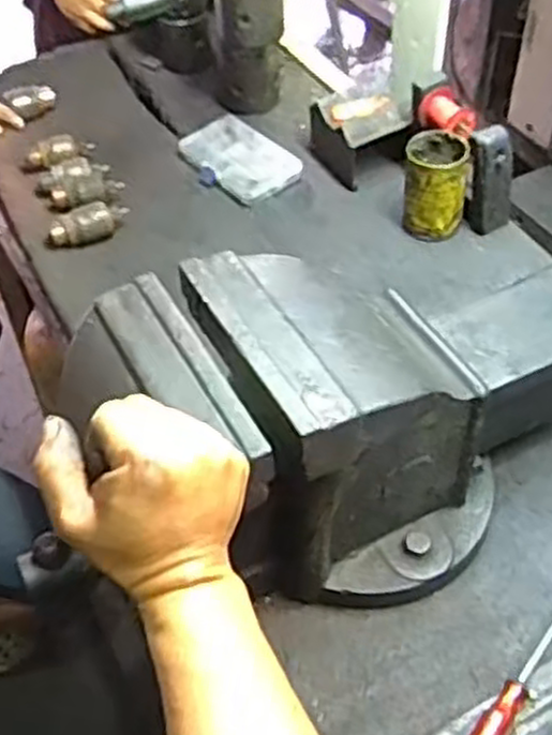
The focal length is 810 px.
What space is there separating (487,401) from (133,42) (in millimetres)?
1028

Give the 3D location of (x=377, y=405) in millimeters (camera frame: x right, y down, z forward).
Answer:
(70, 27, 546)

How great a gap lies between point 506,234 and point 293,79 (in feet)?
1.519

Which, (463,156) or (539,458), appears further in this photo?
(463,156)

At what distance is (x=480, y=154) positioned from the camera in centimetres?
99.1

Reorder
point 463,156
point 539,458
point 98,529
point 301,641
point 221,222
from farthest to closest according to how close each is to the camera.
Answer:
point 221,222, point 463,156, point 539,458, point 301,641, point 98,529

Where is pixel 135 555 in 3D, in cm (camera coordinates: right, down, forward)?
(-7.5, 10.3, 43.9)

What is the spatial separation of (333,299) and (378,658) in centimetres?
31.2

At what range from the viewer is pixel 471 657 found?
2.233 feet

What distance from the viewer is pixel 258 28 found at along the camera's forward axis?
111.1 cm

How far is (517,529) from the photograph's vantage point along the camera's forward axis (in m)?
0.768

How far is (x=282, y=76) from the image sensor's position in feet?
4.357

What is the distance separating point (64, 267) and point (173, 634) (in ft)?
2.530

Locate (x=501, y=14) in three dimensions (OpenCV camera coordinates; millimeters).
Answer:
(708, -1088, 2608)

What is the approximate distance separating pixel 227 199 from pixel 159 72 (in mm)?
360

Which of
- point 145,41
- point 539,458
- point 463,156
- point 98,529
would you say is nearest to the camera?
point 98,529

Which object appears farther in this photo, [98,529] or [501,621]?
[501,621]

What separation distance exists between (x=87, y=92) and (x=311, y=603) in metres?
0.980

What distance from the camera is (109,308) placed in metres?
0.609

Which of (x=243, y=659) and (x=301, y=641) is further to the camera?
(x=301, y=641)

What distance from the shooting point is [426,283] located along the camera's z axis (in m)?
1.007

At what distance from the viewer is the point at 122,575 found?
0.445 metres

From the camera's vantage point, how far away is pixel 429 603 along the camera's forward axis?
717mm
